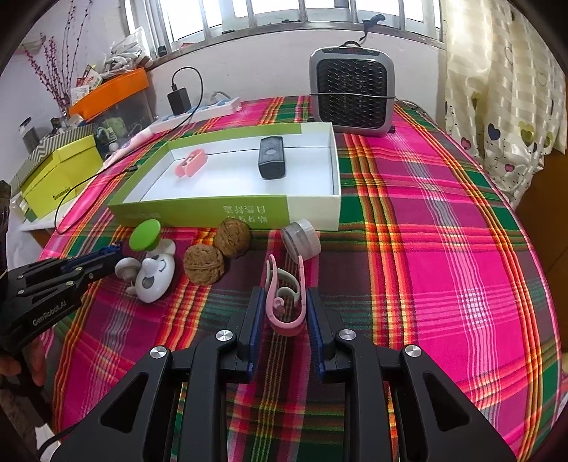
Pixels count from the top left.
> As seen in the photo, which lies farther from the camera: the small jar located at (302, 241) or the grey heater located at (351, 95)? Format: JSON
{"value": "grey heater"}
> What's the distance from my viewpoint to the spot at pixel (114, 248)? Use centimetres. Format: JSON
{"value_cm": 16.3}
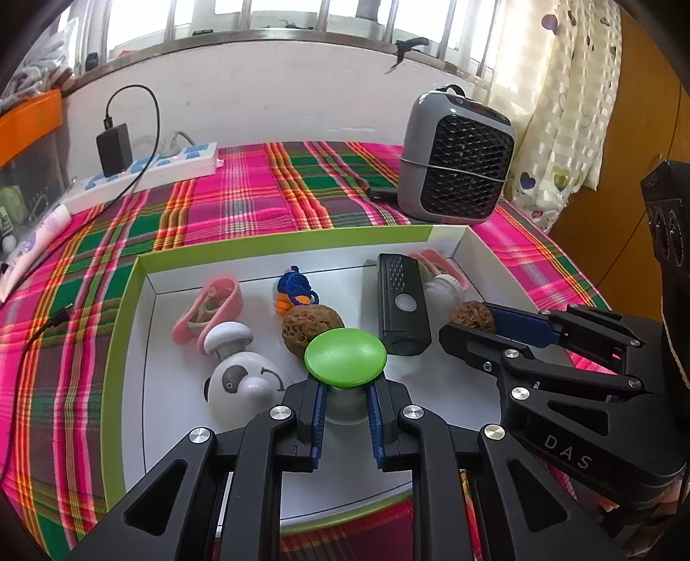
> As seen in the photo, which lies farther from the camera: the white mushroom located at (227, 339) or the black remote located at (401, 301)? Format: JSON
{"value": "black remote"}
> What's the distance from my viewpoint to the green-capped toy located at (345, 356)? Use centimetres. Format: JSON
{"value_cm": 10.4}
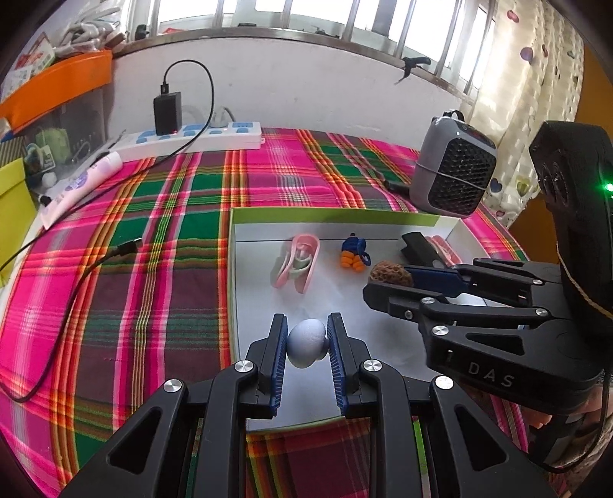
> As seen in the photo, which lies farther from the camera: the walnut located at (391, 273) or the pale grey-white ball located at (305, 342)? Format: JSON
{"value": "walnut"}
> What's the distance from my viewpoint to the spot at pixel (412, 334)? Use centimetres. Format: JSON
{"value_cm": 15.9}
